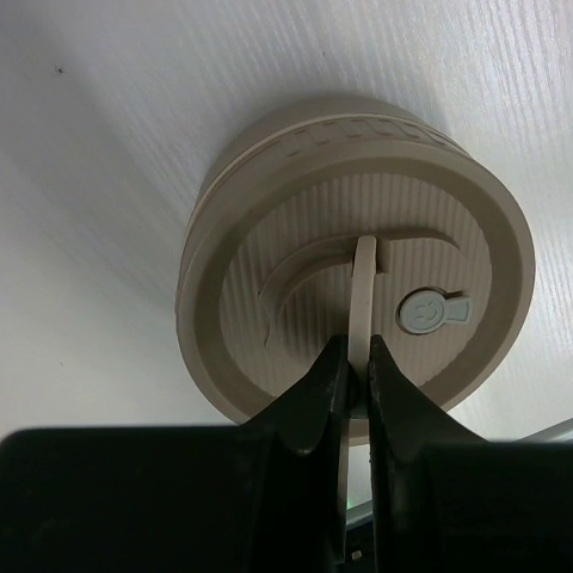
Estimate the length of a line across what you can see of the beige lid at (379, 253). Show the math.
Physical span ≈ 10.5 cm
Opposite edges: (180, 267), (531, 243)
Span in pixels = √((531 - 180)² + (267 - 243)²) = 352 px
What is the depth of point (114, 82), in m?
0.154
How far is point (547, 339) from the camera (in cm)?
26.4
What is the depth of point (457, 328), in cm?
15.8
